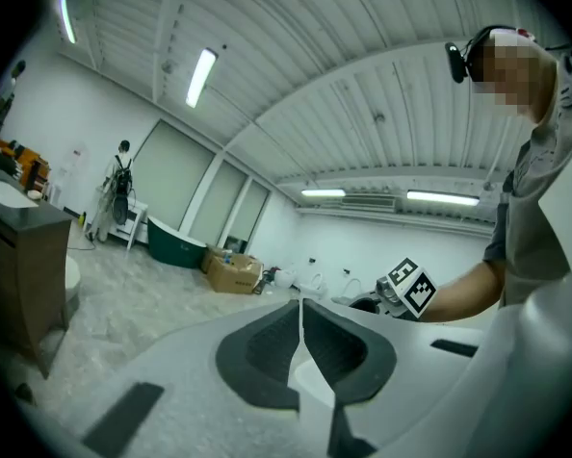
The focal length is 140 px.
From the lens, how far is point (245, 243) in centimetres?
412.1

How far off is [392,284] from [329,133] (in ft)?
7.843

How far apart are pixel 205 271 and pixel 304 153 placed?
10.017 feet

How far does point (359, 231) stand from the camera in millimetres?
3596

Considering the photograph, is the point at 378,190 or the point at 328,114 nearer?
the point at 328,114

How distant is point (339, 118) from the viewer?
1.618m

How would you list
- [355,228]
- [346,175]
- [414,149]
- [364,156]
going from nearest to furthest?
1. [414,149]
2. [364,156]
3. [346,175]
4. [355,228]

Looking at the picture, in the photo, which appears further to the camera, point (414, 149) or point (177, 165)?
point (177, 165)

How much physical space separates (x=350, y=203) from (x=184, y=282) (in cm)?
368.4

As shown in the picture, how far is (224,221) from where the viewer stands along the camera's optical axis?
11.936 ft

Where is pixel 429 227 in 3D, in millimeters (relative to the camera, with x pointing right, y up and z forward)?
(3203, 30, 2396)

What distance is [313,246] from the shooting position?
4391mm

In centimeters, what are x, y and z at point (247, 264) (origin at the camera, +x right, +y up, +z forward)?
(-72.4, -65.0, 262.1)

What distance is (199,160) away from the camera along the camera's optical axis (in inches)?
117.99

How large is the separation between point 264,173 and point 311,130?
2025 millimetres

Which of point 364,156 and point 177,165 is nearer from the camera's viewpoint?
point 364,156

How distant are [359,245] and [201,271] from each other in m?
3.747

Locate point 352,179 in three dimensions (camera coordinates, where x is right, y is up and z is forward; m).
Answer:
(1.239, 0.931, 2.467)

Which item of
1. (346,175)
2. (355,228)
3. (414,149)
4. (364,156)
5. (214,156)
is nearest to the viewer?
(414,149)

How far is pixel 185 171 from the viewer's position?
9.375 ft

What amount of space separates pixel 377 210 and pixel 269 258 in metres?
3.351

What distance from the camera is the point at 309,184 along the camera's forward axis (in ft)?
10.722

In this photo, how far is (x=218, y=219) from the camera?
3.511 m
